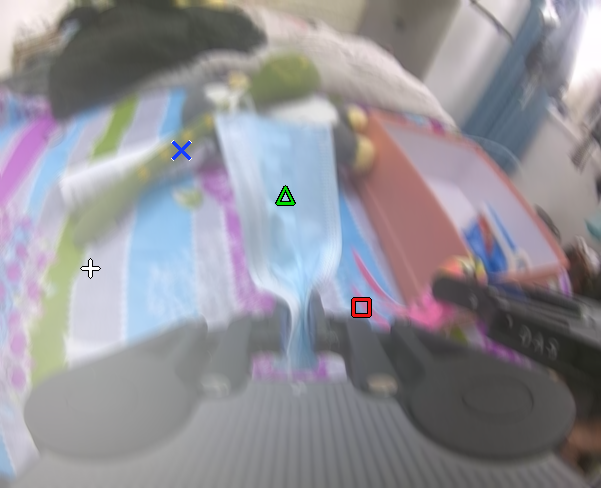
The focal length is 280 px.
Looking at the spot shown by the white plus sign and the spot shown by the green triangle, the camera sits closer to the spot shown by the green triangle.
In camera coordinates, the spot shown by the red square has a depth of 30.5 cm.
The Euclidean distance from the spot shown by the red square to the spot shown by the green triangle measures 18.9 cm.
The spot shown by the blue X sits 31.6 cm from the camera.
